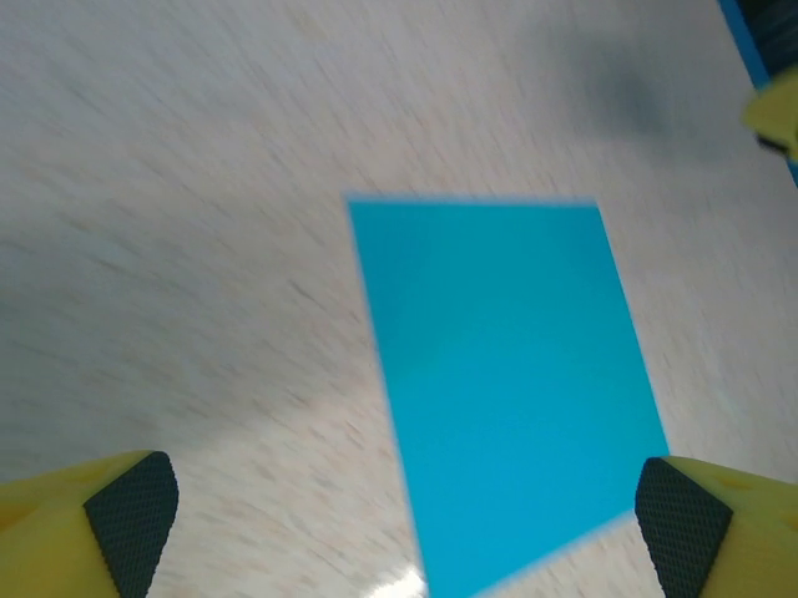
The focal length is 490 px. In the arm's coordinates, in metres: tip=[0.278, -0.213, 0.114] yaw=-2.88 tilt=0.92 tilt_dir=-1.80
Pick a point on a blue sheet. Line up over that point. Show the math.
Blue sheet: at (528, 429)
Spot straight below the gripper: (258, 462)
Gap right in the picture: about 0.137 m
Gap up in the picture: about 0.015 m
Picture right, in the arm's axes = (cos(yaw), sin(yaw)) = (cos(-2.88), sin(-2.88)) = (-0.966, -0.259)
Picture up, in the arm's axes = (-sin(yaw), cos(yaw)) = (0.259, -0.966)
Move = gap right * picture right + gap up * picture up = 0.137 * (-0.966, -0.259) + 0.015 * (0.259, -0.966) = (-0.128, -0.050) m
Target = tip + move = (0.278, -0.213) + (-0.128, -0.050) = (0.150, -0.263) m
Distance to move = sqrt((-0.128)^2 + (-0.050)^2) = 0.137 m
Lined up to begin with (within 0.02 m)? 0.137 >= 0.02, so no
